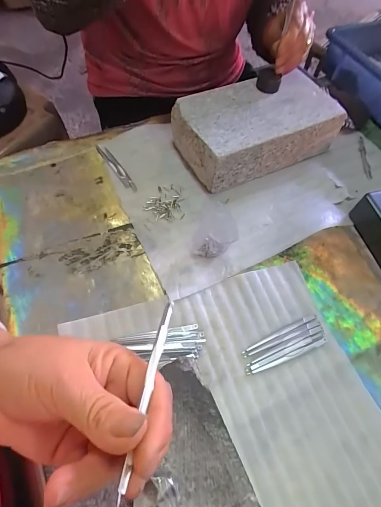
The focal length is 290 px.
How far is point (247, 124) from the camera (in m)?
0.445
